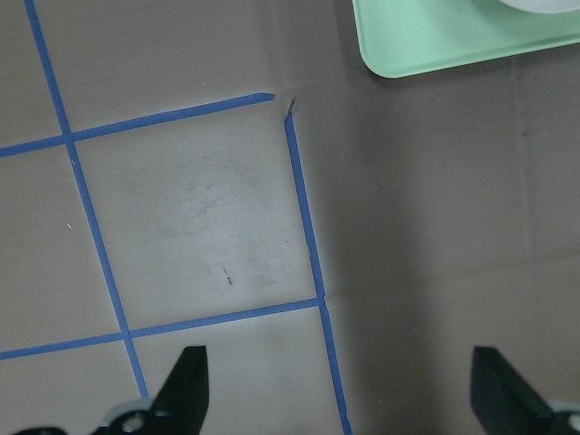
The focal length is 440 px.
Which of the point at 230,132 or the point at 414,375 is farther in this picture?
the point at 414,375

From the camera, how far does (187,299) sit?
1.708 ft

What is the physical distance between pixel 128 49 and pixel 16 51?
122 mm

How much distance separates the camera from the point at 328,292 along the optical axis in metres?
0.51

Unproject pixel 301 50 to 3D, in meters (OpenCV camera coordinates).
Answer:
(0.012, -0.174, 0.453)

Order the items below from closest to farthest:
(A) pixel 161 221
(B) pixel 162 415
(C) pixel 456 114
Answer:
(B) pixel 162 415
(C) pixel 456 114
(A) pixel 161 221

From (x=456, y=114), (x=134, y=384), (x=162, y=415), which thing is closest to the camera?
(x=162, y=415)

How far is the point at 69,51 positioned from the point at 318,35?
26.4 centimetres

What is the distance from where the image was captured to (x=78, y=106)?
0.48 m

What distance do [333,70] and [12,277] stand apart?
446 mm

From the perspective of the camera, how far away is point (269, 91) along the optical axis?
0.46 metres

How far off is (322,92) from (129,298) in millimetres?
329

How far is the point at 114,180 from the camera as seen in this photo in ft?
1.62

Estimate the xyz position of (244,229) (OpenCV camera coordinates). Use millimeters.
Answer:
(-51, 13, 498)

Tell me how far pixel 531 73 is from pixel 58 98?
505mm

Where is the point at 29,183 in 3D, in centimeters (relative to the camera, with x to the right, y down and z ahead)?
(-29.6, -3.9, 49.9)

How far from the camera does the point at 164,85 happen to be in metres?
0.47

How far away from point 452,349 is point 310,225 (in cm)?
23.0

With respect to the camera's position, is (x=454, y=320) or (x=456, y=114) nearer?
(x=456, y=114)

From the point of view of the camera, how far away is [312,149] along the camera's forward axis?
47.5 centimetres

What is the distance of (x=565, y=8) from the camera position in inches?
16.82

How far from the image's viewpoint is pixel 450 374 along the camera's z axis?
0.53 metres

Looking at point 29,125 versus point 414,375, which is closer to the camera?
point 29,125
